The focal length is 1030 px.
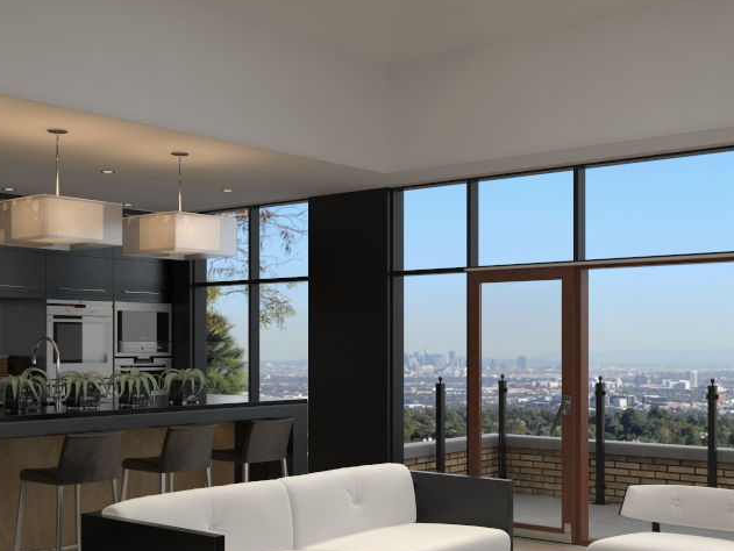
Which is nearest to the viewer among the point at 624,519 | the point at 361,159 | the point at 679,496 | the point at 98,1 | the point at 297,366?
the point at 679,496

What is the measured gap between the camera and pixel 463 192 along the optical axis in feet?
26.7

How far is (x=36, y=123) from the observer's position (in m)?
6.09

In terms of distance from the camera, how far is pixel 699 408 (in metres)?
8.67

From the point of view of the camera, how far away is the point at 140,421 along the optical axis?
5925 mm

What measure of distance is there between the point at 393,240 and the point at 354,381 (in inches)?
48.6

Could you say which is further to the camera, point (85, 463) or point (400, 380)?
point (400, 380)

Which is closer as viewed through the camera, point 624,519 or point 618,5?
point 618,5

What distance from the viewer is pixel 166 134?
6.39 metres

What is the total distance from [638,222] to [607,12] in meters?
1.44

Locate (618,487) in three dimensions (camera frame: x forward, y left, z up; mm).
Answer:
(9090, -2249, -1900)

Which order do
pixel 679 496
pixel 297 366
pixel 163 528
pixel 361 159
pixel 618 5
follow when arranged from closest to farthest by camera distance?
pixel 163 528 → pixel 679 496 → pixel 618 5 → pixel 361 159 → pixel 297 366

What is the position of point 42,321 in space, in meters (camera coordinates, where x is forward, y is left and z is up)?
(9.06, 2.87, -0.41)

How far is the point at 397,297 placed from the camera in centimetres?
849

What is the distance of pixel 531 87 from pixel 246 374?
402 cm

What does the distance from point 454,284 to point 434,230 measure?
18.8 inches

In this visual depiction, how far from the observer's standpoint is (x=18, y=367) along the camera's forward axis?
9274 mm

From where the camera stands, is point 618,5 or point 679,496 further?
point 618,5

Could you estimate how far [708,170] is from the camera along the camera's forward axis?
6884mm

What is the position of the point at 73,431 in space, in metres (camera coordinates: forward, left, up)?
(5.58, 1.61, -0.86)

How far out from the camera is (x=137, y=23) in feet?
20.0

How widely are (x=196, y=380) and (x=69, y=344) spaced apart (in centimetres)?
305

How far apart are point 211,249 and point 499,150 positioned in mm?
2108
